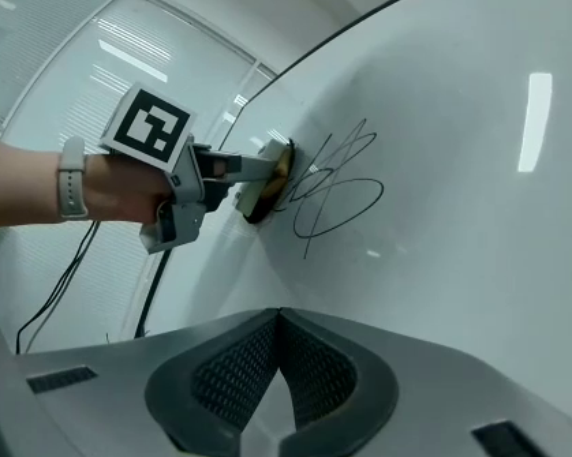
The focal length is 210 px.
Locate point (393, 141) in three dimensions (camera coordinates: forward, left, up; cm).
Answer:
(15.5, -9.3, 7.3)

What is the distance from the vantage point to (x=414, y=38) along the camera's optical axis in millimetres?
163

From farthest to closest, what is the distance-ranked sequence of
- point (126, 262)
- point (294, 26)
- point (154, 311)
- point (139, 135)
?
point (294, 26)
point (126, 262)
point (154, 311)
point (139, 135)

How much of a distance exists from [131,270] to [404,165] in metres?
1.07

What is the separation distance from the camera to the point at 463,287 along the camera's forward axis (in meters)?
0.09

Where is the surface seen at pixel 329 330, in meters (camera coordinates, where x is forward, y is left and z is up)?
(0.083, -0.018, -0.044)

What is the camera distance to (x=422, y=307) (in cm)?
10.4

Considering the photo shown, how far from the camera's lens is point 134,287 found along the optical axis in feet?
2.71

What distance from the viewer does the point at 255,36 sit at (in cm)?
89.7

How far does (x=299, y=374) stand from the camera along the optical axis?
0.292ft

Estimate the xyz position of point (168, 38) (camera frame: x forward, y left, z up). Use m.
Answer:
(0.714, 0.615, 0.956)

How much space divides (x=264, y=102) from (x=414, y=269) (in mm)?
544

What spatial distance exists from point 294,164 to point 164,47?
1131 millimetres

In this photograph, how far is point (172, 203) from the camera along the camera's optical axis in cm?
18.7

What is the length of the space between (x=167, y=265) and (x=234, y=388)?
2.080ft

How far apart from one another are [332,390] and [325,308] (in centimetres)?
8.5

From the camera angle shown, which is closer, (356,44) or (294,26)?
(356,44)

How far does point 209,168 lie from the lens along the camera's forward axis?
20.7 centimetres

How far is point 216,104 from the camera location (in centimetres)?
89.8

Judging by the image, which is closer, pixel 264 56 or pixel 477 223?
pixel 477 223

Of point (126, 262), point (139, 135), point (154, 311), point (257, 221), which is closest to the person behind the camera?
point (139, 135)

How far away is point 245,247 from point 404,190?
205 mm

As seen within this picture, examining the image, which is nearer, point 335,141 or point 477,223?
point 477,223
